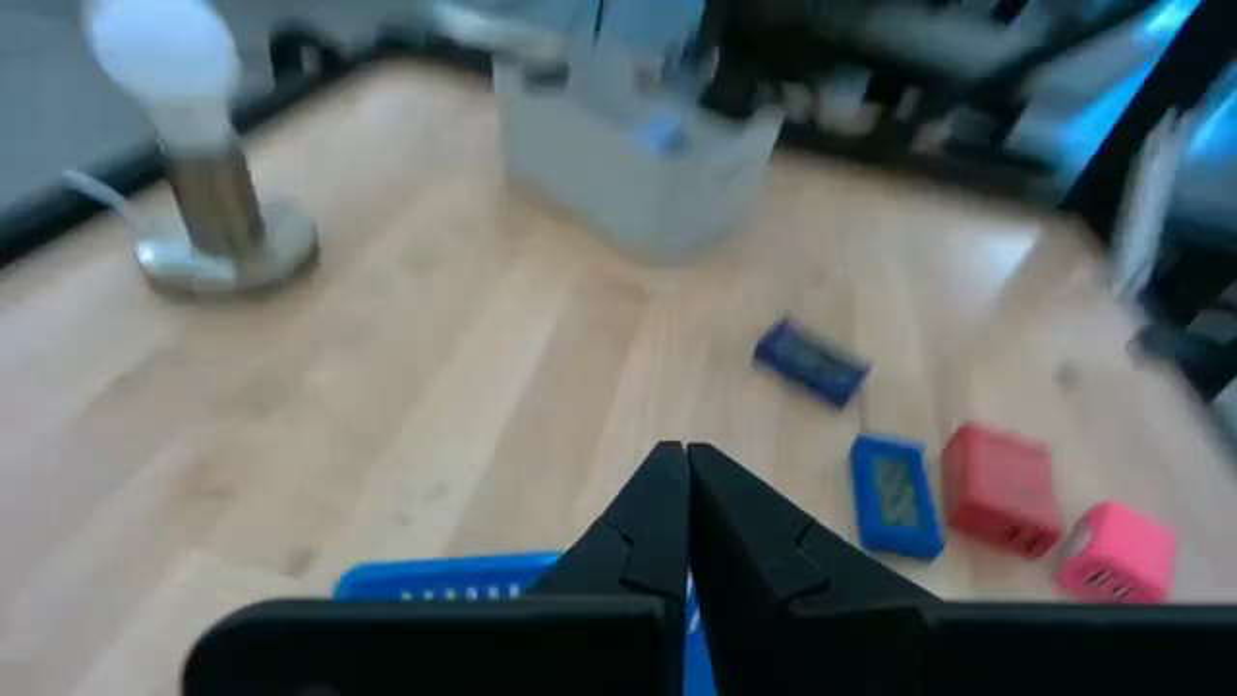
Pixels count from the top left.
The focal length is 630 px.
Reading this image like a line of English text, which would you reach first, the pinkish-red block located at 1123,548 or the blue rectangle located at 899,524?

the blue rectangle

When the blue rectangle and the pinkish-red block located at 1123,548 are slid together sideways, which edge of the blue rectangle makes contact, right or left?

right

